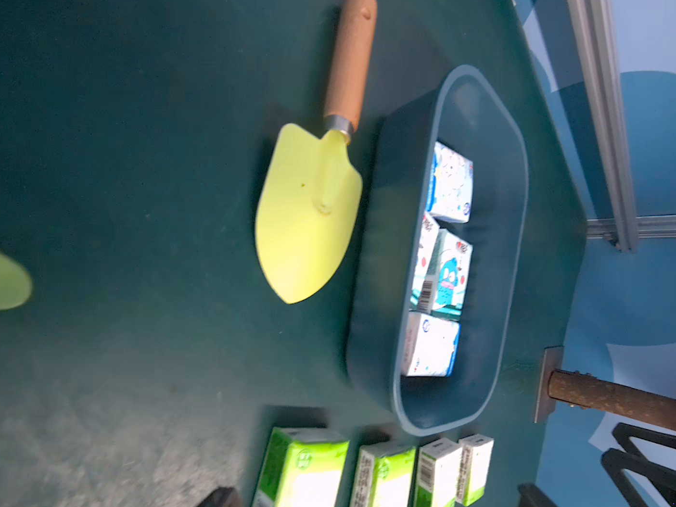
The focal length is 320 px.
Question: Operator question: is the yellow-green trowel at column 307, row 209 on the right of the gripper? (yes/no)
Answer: no

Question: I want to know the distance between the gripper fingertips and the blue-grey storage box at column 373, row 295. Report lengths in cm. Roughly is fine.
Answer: My estimate: 14 cm.

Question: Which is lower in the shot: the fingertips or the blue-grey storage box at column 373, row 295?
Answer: The fingertips are lower in the shot.

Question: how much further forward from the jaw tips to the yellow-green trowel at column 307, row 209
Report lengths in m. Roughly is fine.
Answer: Looks like 0.14 m.

